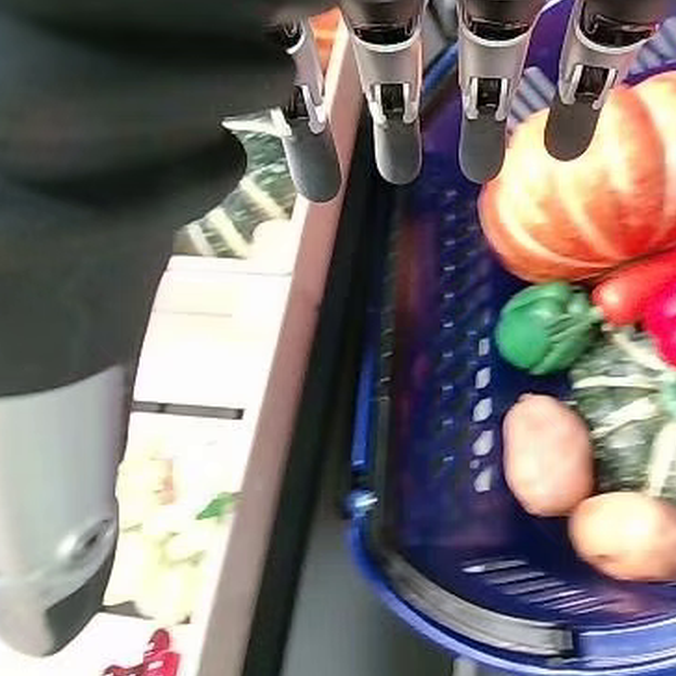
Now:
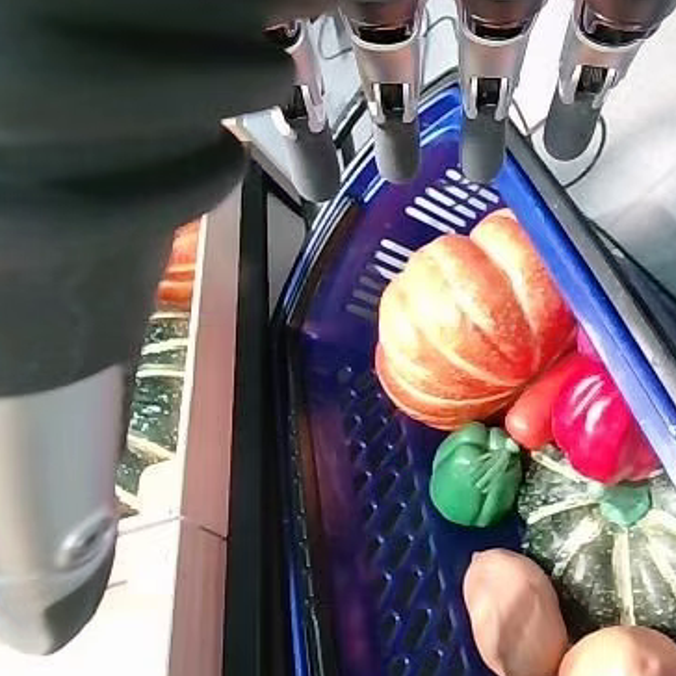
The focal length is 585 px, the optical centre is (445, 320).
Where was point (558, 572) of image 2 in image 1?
[598, 434]
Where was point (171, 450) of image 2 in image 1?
[287, 212]
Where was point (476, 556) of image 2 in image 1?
[525, 396]
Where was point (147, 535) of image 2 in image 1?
[257, 281]
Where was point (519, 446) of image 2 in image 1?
[603, 317]
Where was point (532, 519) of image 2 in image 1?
[584, 383]
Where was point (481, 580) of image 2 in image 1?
[524, 417]
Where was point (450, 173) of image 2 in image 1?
hidden
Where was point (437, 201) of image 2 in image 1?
hidden
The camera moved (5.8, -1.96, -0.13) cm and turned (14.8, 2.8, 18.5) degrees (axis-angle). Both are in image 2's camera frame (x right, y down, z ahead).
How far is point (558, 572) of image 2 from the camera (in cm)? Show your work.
In image 1: (598, 434)
Lens distortion: small
With the camera's turn undone = (598, 434) rotated by (-14.8, -2.8, -18.5) degrees = (634, 542)
Shift in x = 634 - 558 = 76 px
Pixels from centre = 634 - 445 = 189 px
Depth = (focal length * move right - pixels from centre * move ahead) / shift = (585 * 5.8 - 189 * (-0.13)) / 76 = (3393 - (-24.57)) / 76 = 3417.57 / 76 = 45.0 cm
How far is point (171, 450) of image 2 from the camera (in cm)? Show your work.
In image 1: (287, 212)
Lens distortion: small
With the camera's turn undone = (287, 212) rotated by (-14.8, -2.8, -18.5) degrees = (255, 422)
Shift in x = 255 - 171 = 84 px
Pixels from centre = 255 - 445 = -190 px
Depth = (focal length * move right - pixels from centre * move ahead) / shift = (585 * 5.8 - (-190) * (-0.13)) / 84 = (3393 - 24.7) / 84 = 3368.3 / 84 = 40.1 cm
